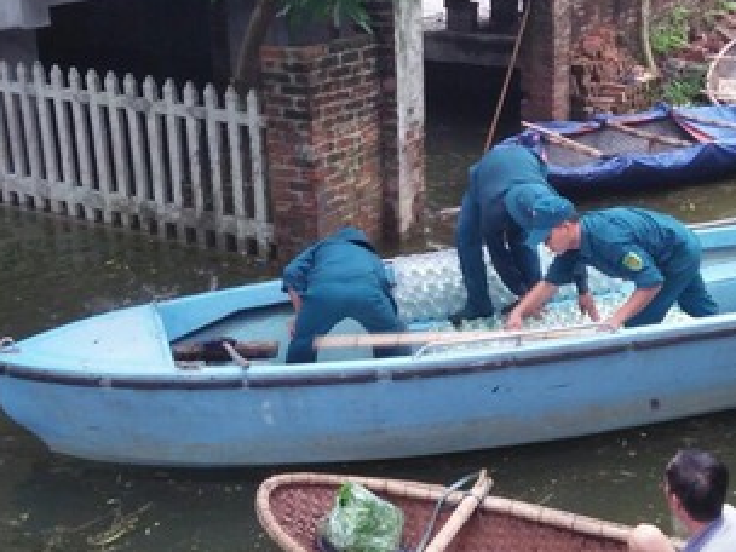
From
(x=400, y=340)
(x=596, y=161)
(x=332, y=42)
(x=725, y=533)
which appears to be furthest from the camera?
(x=596, y=161)

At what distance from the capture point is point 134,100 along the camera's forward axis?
8.64 metres

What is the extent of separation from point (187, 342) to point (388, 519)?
192 centimetres

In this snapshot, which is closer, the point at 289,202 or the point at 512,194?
the point at 512,194

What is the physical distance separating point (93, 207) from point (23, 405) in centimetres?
385

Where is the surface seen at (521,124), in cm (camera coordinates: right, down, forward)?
(148, -146, 1127)

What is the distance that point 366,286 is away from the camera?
560cm

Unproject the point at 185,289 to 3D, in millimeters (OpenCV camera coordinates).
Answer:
(-1210, 83, 8033)

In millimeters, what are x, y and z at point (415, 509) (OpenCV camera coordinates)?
(199, 963, 4939)

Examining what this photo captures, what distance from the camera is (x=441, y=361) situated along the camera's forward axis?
5332mm

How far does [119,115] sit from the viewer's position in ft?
29.1

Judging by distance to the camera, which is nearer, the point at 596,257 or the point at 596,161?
the point at 596,257

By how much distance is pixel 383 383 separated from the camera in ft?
17.5

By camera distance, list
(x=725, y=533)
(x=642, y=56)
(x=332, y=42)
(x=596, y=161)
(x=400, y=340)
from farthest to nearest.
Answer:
(x=642, y=56)
(x=596, y=161)
(x=332, y=42)
(x=400, y=340)
(x=725, y=533)

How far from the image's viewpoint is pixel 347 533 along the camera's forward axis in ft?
15.1

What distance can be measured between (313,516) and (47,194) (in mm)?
5390

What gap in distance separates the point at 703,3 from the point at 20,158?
8458 millimetres

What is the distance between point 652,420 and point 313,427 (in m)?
1.68

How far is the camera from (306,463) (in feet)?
18.6

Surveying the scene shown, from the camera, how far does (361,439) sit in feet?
18.2

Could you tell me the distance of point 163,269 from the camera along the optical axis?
27.5ft

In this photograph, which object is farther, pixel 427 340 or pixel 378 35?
pixel 378 35

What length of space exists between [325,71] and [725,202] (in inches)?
139
